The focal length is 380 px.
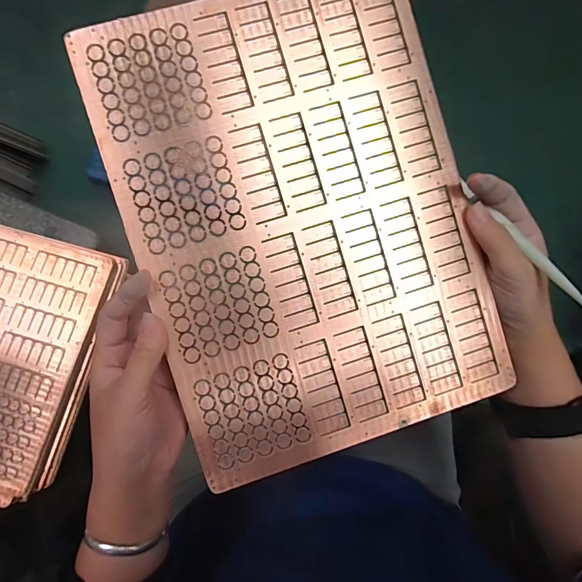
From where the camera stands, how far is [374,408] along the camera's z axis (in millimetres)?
292

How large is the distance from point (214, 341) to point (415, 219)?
17.1 centimetres

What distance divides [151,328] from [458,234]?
0.23m

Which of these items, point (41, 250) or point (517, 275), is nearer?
point (517, 275)

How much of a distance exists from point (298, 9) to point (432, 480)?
0.54 metres

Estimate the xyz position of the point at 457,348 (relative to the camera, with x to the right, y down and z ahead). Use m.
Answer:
(0.122, 0.043, 0.302)

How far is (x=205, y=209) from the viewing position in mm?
260

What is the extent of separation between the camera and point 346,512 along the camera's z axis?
0.39 meters

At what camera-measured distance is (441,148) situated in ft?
0.95

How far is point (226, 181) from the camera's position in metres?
0.26

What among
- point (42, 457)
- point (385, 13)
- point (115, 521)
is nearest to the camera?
point (115, 521)

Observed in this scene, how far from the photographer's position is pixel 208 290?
26.4cm

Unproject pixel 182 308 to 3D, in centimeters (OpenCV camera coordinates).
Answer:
(-7.7, 1.2, 26.1)

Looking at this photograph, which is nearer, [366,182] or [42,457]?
[366,182]

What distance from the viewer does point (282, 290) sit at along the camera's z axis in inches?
10.80

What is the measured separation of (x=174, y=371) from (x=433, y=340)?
0.19 meters

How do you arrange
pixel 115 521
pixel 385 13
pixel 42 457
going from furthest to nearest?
pixel 42 457, pixel 385 13, pixel 115 521

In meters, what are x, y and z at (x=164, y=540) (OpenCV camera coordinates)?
(-0.092, 0.178, 0.272)

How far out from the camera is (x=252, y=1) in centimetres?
25.7

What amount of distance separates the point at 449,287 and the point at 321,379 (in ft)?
0.38

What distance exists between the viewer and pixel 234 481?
27.5cm

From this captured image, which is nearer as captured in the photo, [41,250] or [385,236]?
[385,236]

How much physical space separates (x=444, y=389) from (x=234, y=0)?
12.50 inches
